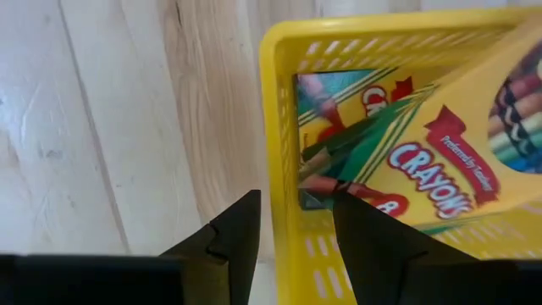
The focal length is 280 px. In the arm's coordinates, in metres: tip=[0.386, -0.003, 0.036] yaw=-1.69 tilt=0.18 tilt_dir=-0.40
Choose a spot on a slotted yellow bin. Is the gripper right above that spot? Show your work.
Slotted yellow bin: pixel (435, 38)
Spot straight below the gripper: (297, 198)
Offset right in the image ≈ 0.047 m
Offset up in the image ≈ 0.061 m
Image right, in the arm's axes = (cos(yaw), sin(yaw)) = (cos(-1.69), sin(-1.69)) = (-0.119, -0.993)
Image up, in the arm's axes = (-sin(yaw), cos(yaw)) = (0.993, -0.119)
Move = offset right × image right + offset up × image up = 0.047 × (-0.119, -0.993) + 0.061 × (0.993, -0.119) = (0.055, -0.054) m
New position = tip + move = (0.386, -0.003) + (0.055, -0.054) = (0.441, -0.057) m
Distance to move = √(0.055² + (-0.054)²) = 0.077 m
Lined up (within 0.02 m)? 0.077 ≥ 0.02, so no
